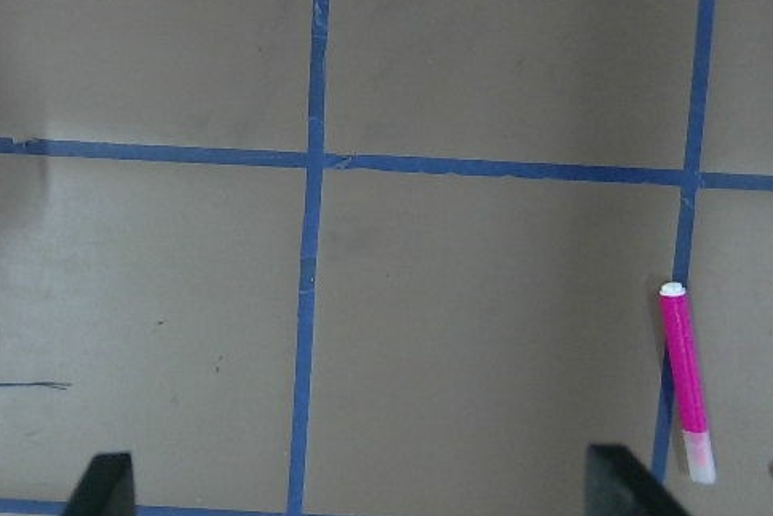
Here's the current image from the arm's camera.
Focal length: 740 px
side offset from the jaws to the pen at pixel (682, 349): Right: 23.0cm
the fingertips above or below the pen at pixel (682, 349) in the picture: Below
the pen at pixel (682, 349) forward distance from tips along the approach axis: 30.6cm
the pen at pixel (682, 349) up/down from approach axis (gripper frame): Down: 7.2cm
